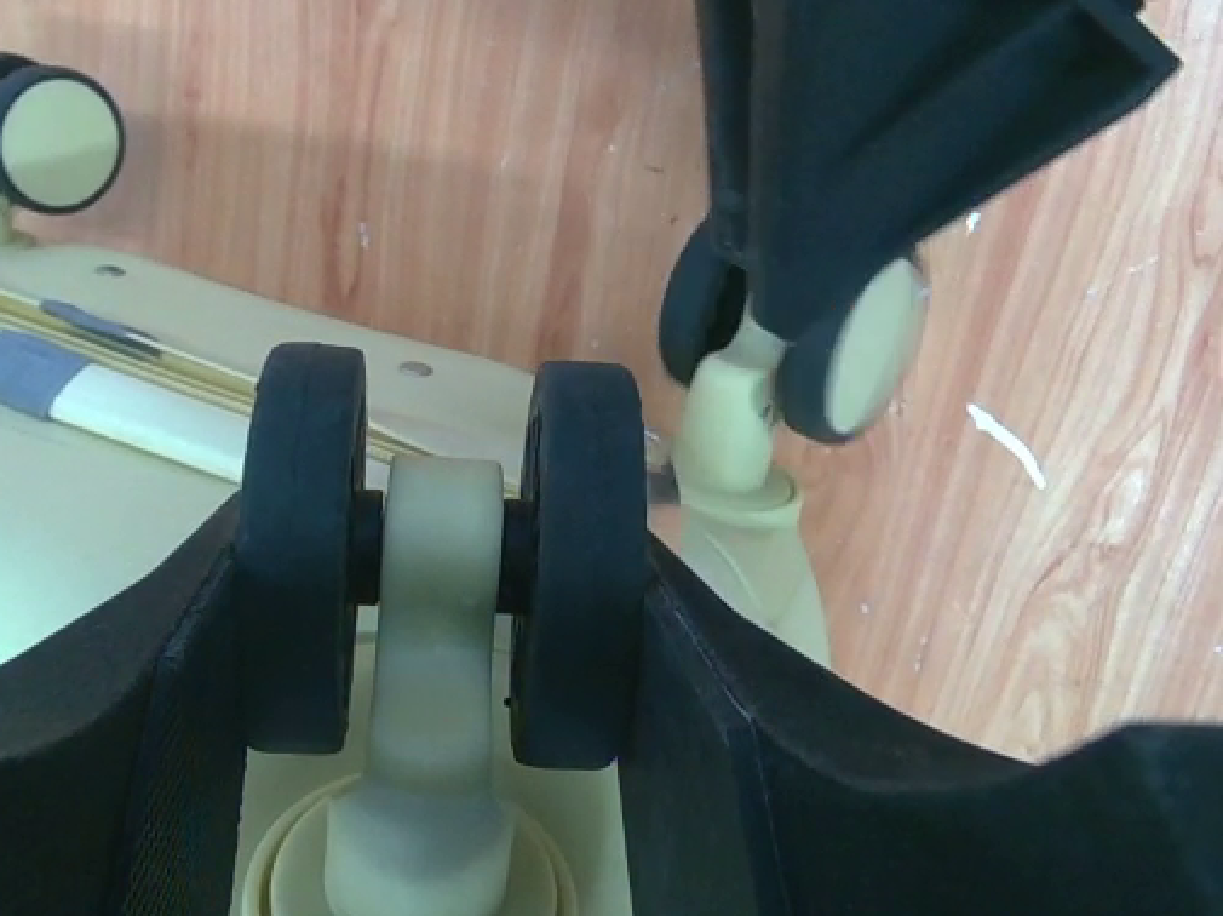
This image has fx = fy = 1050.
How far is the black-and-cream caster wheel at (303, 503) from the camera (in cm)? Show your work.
Actual span: about 4.7 cm
Edges: (303, 345), (303, 752)
Apparent span = 752 - 345 = 407 px
Distance = focal length * actual span / apparent span = 1050 * 4.7 / 407 = 12.1 cm
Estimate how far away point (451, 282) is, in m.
0.403
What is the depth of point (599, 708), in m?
0.118
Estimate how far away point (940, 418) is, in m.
0.339
